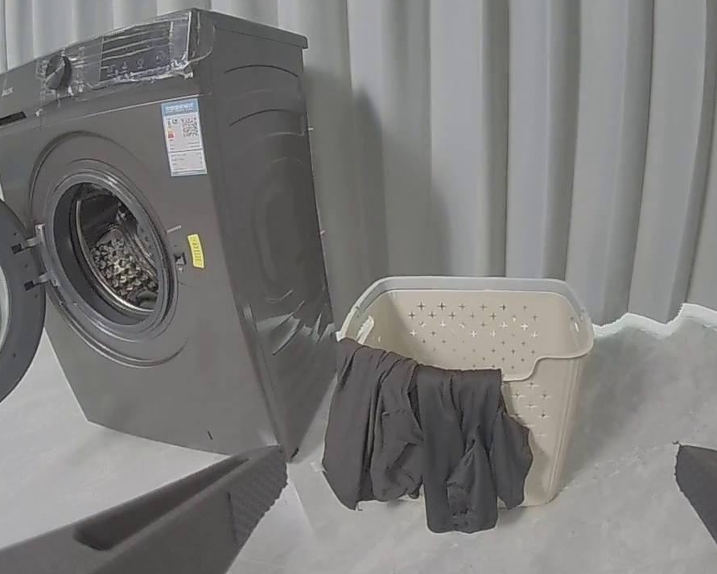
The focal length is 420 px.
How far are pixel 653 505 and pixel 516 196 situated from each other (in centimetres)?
82.1

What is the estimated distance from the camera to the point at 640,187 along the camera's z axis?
95.1 centimetres

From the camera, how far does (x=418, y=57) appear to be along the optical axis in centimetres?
98.5

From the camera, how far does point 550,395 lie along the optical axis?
0.554 meters

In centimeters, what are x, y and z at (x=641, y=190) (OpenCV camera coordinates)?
(78.0, -26.3, 96.1)

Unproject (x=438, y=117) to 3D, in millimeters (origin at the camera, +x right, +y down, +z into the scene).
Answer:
(203, -453, 1047)

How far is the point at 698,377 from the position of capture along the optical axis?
84.5 cm

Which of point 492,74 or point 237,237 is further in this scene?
point 492,74

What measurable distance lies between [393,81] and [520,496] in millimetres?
952

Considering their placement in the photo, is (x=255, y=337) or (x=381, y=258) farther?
(x=381, y=258)

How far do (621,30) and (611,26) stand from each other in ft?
0.089

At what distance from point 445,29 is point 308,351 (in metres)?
0.863

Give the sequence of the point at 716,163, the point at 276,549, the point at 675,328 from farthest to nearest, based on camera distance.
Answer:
1. the point at 675,328
2. the point at 716,163
3. the point at 276,549

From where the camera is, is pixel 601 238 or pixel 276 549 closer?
pixel 276 549

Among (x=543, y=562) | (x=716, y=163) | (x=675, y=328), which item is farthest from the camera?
(x=675, y=328)

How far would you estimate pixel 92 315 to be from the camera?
2.812 ft

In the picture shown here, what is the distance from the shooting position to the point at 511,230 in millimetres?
1113

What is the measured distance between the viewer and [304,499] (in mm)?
805

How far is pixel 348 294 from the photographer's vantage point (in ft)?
4.216

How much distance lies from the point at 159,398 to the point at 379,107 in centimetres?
85.5

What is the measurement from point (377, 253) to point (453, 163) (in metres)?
0.334

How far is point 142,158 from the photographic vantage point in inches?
25.48

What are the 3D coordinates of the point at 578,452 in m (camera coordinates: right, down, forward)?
(0.437, 0.358, 0.762)
